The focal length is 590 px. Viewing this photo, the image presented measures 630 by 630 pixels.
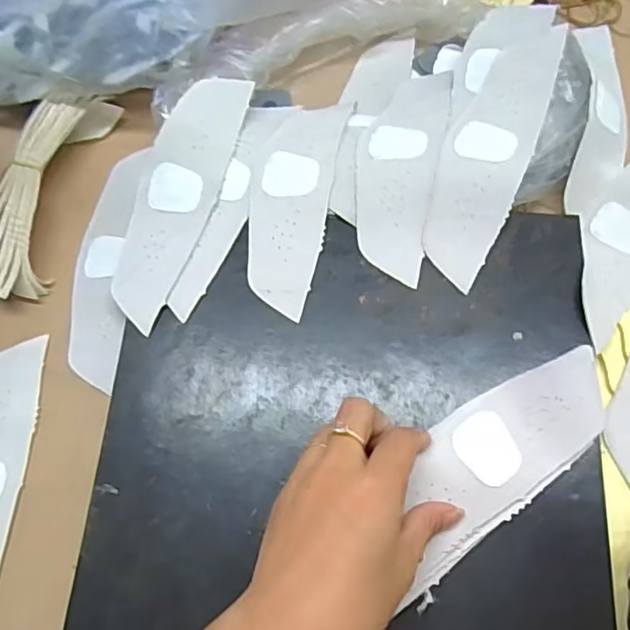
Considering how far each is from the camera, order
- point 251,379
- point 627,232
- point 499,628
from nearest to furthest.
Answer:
point 499,628 → point 251,379 → point 627,232

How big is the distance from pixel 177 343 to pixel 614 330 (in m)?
0.284

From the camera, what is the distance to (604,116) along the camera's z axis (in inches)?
16.34

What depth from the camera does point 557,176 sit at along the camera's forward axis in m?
0.407

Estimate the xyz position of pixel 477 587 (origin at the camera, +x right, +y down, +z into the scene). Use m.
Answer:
(0.089, 0.149, 0.320)

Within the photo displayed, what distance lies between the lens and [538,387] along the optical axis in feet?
1.091

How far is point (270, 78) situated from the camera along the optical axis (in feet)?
1.544

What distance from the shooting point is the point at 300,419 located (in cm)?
36.0

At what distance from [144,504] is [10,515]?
9.6cm

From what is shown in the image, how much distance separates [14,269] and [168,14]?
8.07 inches

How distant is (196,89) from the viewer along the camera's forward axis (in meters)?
0.422

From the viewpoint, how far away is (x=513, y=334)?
368mm

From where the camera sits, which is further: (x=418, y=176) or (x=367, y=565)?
(x=418, y=176)

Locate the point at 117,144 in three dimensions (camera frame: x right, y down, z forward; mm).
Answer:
(-160, -138, 473)

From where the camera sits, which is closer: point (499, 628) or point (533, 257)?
point (499, 628)

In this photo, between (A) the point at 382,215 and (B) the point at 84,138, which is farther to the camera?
(B) the point at 84,138

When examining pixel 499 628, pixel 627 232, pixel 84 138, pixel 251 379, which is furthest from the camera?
pixel 84 138

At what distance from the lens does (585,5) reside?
48.1 centimetres

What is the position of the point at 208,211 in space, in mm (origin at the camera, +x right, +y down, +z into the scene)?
(-74, -73, 409)

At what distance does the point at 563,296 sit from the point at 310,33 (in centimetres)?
26.8

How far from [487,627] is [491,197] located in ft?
0.835

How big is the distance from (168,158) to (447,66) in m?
0.229

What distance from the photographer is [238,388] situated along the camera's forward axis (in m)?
0.367
